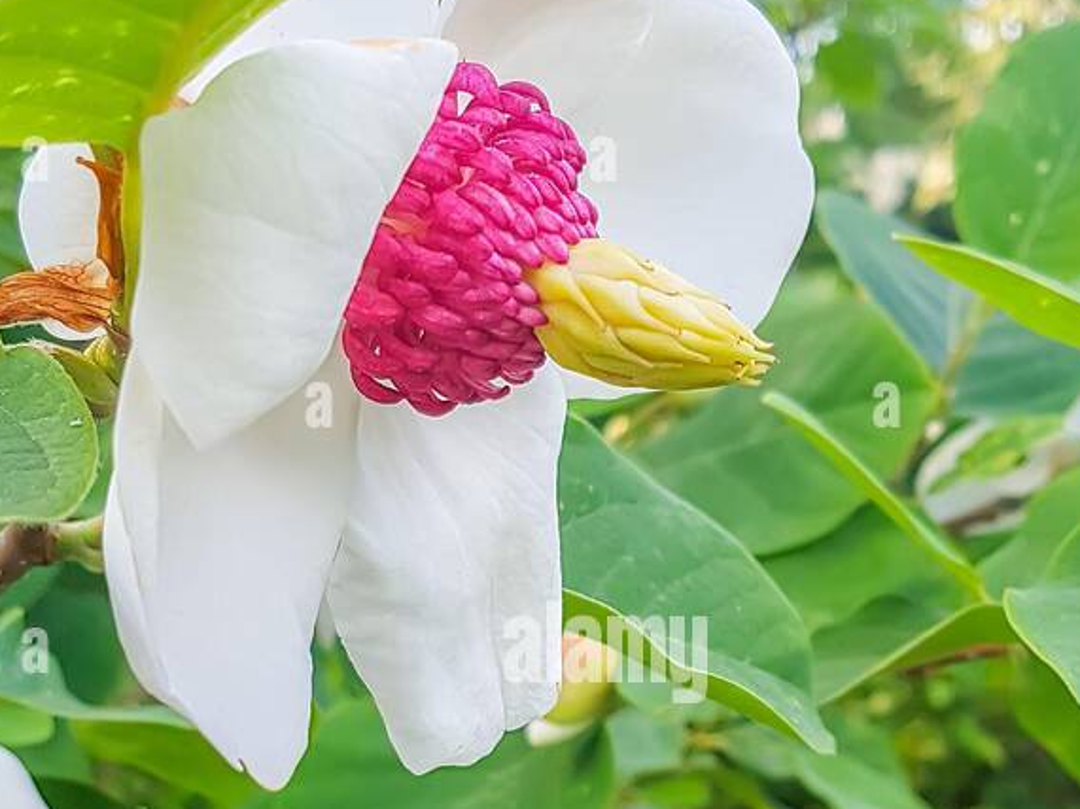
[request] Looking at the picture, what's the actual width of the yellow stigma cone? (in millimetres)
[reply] 10 millimeters
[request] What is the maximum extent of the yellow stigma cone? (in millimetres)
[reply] 20 millimeters
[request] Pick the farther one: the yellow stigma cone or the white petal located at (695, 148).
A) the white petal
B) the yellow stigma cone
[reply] A
